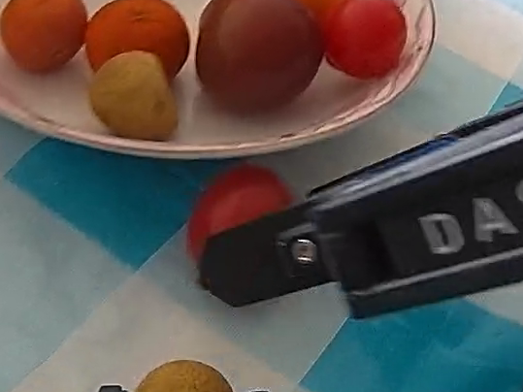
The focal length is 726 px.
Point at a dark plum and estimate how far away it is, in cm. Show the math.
Position in the image: (259, 48)
Opposite edges: (195, 55), (324, 42)
Size in pixels = sqrt((324 - 195)^2 + (55 - 42)^2) = 130 px
True size: about 4.1 cm
Depth = focal length * true size / size in pixels = 726 * 4.1 / 130 = 22.9 cm
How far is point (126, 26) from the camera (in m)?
0.219
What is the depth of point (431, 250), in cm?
10.0
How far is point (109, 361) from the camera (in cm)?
18.9
